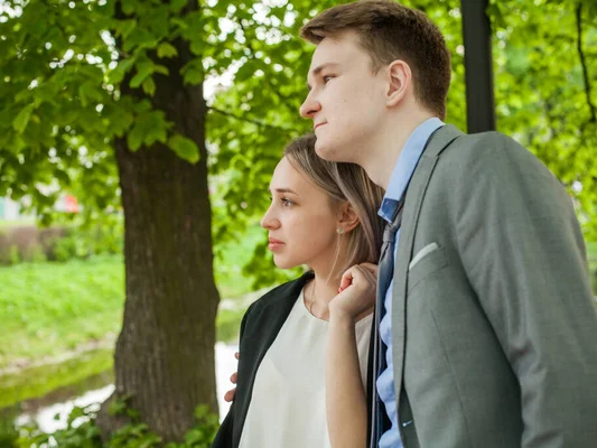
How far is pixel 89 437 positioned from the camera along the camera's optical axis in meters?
5.75

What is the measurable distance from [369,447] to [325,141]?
71cm

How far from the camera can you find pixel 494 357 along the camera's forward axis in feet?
5.06

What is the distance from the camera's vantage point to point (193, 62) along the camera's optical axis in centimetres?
509

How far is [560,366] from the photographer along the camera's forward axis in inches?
56.2

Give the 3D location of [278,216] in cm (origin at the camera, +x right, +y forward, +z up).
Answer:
(-6, 240, 2)

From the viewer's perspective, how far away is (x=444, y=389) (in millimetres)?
1553

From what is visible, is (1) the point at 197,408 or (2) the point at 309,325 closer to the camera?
(2) the point at 309,325

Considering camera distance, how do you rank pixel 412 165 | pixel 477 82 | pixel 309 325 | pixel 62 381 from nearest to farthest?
1. pixel 412 165
2. pixel 309 325
3. pixel 477 82
4. pixel 62 381

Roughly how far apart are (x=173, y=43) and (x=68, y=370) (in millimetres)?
8405

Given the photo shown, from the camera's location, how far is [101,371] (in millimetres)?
12647

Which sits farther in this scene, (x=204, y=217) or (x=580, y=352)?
(x=204, y=217)

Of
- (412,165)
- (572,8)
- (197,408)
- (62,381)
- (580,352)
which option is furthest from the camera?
(62,381)

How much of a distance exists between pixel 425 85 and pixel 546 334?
71 centimetres

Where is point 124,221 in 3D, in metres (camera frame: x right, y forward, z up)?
(-1.18, 5.80, 0.02)

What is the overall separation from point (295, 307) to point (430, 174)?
93 centimetres

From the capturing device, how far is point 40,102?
4.37m

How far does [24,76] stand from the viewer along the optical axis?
471 centimetres

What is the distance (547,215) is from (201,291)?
14.8ft

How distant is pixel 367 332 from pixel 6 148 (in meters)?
3.64

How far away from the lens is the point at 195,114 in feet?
19.2

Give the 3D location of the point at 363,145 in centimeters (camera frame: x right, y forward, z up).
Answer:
(15, 190, 18)

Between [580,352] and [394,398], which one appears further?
[394,398]
